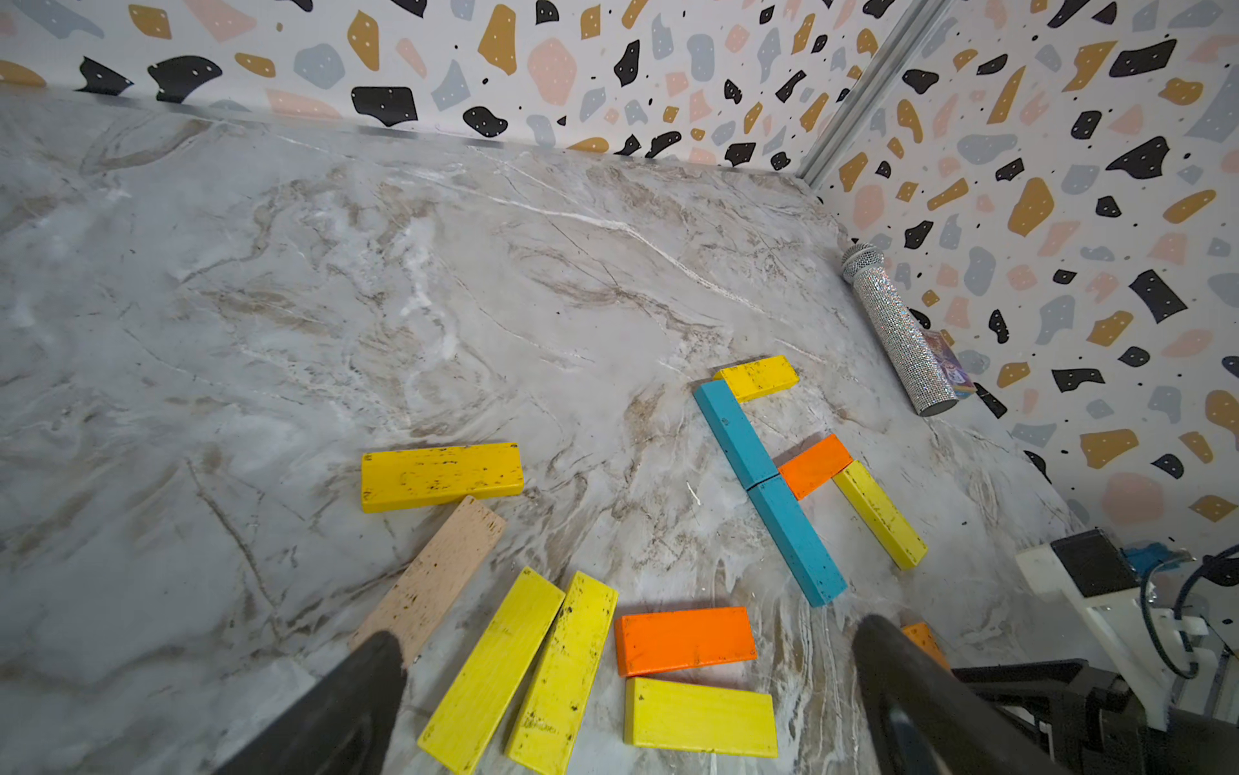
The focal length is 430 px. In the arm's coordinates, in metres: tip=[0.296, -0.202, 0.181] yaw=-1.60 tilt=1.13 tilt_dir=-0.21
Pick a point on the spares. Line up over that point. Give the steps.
Spares: at (523, 670)
Spot straight below the gripper: (498, 701)
Offset right in the image ~ 0.012 m
Offset up in the image ~ 0.012 m
Image right, in the arm's axes = (cos(yaw), sin(yaw)) = (cos(-1.60), sin(-1.60)) = (-0.029, -1.000)
Image up, in the arm's axes = (-sin(yaw), cos(yaw)) = (1.000, -0.029)
Move = offset right * image right + offset up * image up = 0.012 * (-0.029, -1.000) + 0.012 * (1.000, -0.029) = (0.012, -0.012) m
New position = tip + move = (0.296, -0.202) + (0.012, -0.012) = (0.308, -0.214) m
Length of the move = sqrt(0.012**2 + (-0.012)**2) = 0.017 m
Already lined up (within 0.02 m)? 0.017 < 0.02, so yes
